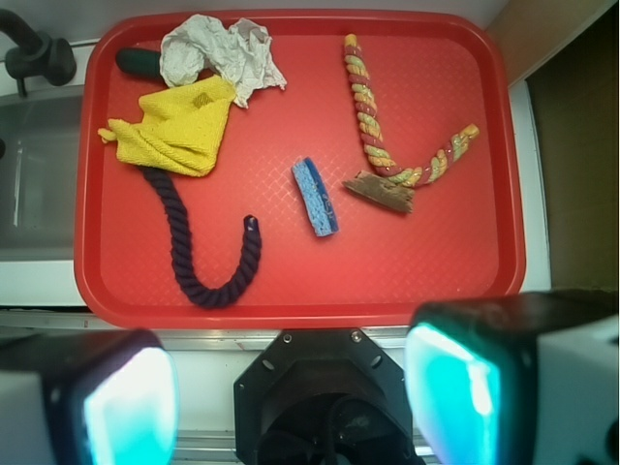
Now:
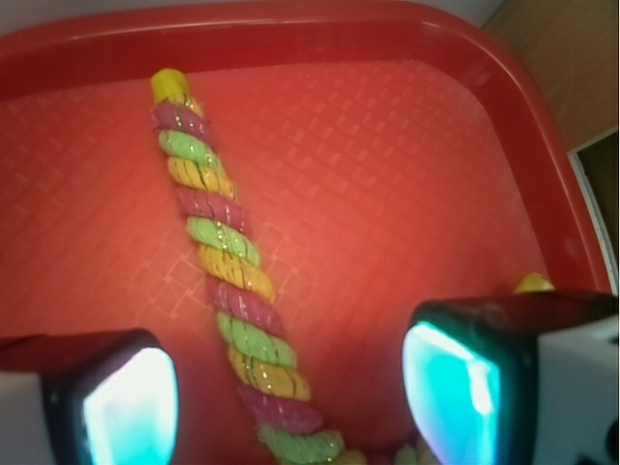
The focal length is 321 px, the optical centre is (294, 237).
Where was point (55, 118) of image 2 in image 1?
[305, 45]
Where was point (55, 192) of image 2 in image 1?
[305, 71]
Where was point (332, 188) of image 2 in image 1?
[401, 85]
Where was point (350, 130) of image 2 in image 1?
[413, 65]
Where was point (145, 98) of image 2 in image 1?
[337, 43]
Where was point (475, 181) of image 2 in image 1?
[462, 93]
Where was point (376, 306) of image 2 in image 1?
[408, 128]
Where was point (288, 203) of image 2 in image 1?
[383, 88]
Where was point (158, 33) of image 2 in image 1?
[347, 19]
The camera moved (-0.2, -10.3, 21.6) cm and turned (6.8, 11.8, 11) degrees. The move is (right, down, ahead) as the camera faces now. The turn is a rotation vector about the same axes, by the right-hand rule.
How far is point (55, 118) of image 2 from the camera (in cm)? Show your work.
Same point in image 1: (305, 45)
Lens distortion: too large to triangulate
Depth ≈ 10.8 cm
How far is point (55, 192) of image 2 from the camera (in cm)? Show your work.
Same point in image 1: (305, 71)
Lens distortion: too large to triangulate
Depth ≈ 10.2 cm
